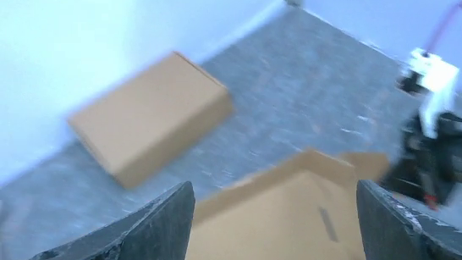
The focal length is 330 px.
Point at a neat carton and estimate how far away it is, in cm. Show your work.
Location: (147, 120)
Edges: (94, 157), (209, 74)
Size in the image = √((209 − 94)² + (157 − 74)²) = 142 px
Real size ≈ 26.1 cm
Depth = focal length × real size / size in the image = 330 × 26.1 / 142 = 60.7 cm
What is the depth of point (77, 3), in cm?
55.3
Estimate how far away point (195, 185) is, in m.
0.596
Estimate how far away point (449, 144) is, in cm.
32.3
